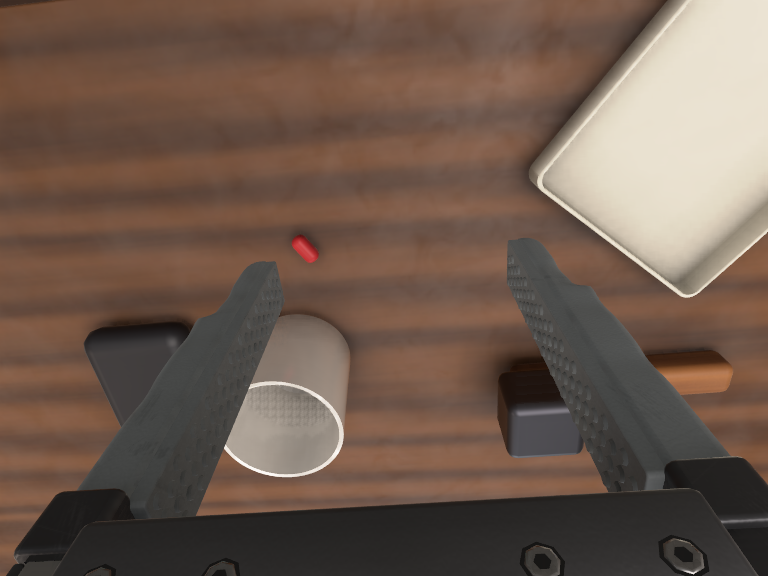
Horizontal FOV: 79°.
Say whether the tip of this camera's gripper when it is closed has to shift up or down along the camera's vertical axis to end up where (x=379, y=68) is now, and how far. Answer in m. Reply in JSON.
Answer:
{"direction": "up", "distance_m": 0.139}

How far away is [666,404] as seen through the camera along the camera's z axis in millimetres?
85

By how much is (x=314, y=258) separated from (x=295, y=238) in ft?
0.068

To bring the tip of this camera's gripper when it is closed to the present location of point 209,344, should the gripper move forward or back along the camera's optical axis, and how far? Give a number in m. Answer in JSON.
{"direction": "back", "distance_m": 0.049}

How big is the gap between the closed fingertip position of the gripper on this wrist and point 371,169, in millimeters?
190

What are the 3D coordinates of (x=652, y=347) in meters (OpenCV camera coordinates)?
(0.233, 0.052, 0.407)

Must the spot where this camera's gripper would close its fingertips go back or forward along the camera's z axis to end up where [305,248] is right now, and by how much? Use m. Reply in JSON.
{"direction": "forward", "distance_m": 0.188}

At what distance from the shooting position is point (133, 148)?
0.335 meters

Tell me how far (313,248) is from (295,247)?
0.014 metres

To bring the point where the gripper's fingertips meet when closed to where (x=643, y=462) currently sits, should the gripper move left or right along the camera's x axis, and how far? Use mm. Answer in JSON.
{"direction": "right", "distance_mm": 39}

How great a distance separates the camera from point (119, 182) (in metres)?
0.346

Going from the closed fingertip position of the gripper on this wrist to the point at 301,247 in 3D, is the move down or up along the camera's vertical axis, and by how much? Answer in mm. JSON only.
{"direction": "up", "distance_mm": 25}

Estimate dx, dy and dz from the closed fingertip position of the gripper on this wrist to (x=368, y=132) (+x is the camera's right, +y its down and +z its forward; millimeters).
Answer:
(-14, -103, 160)

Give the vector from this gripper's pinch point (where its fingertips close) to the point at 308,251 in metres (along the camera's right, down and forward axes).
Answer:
(-0.060, -0.022, 0.189)

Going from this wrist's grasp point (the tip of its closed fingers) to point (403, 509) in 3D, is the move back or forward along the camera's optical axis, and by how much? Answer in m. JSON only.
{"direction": "back", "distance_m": 0.108}

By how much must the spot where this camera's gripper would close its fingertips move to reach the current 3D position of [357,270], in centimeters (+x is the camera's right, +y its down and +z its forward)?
(-2.4, -0.8, 20.9)

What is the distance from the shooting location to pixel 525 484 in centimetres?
48.7

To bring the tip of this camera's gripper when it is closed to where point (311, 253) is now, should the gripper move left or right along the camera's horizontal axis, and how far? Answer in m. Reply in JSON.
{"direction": "left", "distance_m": 0.058}

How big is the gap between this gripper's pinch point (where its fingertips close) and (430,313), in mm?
231
